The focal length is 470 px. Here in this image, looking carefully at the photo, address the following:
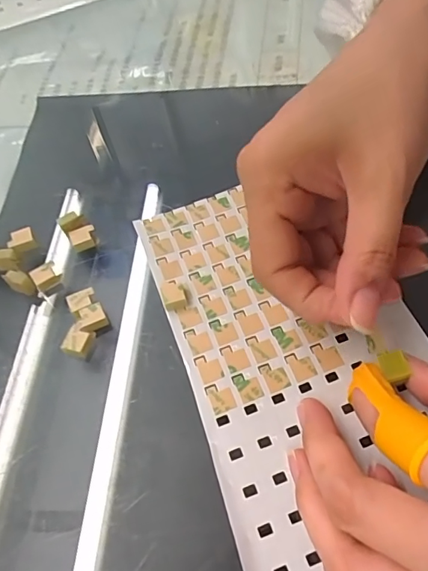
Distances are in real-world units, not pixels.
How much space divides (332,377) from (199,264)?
84mm

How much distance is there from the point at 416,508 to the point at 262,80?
0.894 feet

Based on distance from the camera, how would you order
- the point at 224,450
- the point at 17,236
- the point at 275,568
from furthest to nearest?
the point at 17,236, the point at 224,450, the point at 275,568

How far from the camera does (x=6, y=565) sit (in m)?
0.880

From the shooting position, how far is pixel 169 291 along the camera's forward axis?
0.713 ft

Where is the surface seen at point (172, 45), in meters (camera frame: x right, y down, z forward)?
(-0.027, -0.163, 0.349)

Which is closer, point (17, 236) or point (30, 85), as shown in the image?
point (17, 236)

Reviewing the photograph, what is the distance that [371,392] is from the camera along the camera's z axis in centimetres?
15.8

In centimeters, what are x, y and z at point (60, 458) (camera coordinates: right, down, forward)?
(-29.4, 33.8, 91.0)

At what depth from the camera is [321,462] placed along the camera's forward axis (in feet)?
0.479

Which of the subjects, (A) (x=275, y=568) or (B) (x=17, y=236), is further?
(B) (x=17, y=236)

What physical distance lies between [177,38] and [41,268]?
21.0 cm

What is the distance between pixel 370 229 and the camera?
16.2 centimetres

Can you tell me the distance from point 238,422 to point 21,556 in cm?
94.2

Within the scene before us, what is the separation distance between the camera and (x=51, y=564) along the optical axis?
90.9 centimetres

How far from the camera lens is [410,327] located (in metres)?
0.195

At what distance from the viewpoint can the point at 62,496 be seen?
898mm

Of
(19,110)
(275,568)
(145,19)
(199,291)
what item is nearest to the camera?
(275,568)

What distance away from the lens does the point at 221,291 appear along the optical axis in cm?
22.1

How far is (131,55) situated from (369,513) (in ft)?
1.079

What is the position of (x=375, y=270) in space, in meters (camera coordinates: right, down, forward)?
(0.056, -0.004, 0.161)

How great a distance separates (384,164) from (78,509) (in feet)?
3.070

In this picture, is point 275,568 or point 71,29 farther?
point 71,29
